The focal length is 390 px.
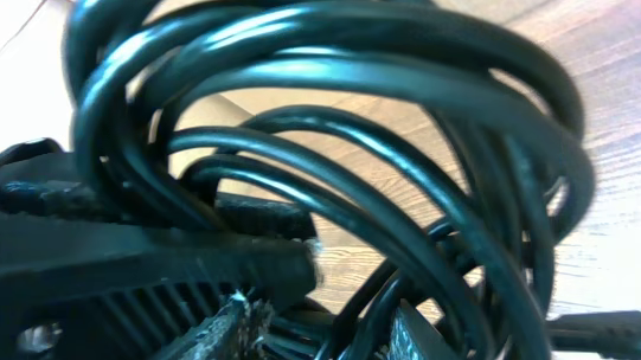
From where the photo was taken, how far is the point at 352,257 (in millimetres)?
670

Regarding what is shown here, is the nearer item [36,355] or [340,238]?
[36,355]

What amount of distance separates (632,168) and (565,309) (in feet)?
0.534

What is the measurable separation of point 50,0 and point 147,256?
1091mm

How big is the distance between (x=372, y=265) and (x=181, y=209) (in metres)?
0.562

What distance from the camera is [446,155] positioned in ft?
1.962

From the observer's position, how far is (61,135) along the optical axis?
87.7 centimetres

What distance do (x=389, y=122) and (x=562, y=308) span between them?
451mm

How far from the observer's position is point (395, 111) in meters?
0.751

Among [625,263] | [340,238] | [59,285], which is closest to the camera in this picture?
[59,285]

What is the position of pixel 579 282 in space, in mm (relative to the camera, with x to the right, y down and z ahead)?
(265, 105, 385)

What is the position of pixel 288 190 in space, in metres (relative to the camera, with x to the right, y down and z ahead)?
(-0.006, 0.002, 0.077)

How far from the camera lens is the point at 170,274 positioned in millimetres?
81

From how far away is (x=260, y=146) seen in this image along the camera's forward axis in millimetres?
77

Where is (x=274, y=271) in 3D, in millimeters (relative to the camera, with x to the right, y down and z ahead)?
(-11, 21, 89)

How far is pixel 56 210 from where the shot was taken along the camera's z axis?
9.7cm

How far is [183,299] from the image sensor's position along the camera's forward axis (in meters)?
0.087

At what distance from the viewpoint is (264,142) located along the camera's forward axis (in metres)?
0.077

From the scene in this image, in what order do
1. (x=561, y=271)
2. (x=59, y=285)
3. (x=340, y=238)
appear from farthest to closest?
1. (x=340, y=238)
2. (x=561, y=271)
3. (x=59, y=285)

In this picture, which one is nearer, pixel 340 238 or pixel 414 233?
pixel 414 233

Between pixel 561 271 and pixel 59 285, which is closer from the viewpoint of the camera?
pixel 59 285

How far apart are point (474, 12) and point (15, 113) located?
953 mm

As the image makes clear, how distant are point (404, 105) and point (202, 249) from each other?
0.696m
